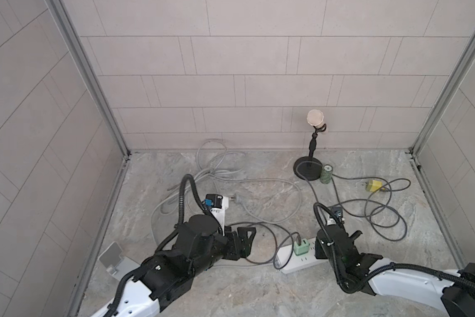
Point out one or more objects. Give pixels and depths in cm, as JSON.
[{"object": "green charger plug", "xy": [303, 248], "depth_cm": 87.3}, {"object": "beige microphone on stand", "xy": [308, 167], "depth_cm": 114.0}, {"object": "green camouflage tape roll", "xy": [326, 173], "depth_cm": 107.0}]
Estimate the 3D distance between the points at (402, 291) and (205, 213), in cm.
40.4
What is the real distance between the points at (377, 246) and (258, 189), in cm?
43.2
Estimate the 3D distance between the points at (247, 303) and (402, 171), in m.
0.75
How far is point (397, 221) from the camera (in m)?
1.01
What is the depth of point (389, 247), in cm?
94.9
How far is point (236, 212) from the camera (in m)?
1.03
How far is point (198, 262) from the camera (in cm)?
58.3
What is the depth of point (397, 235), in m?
0.98
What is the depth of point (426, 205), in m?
1.05
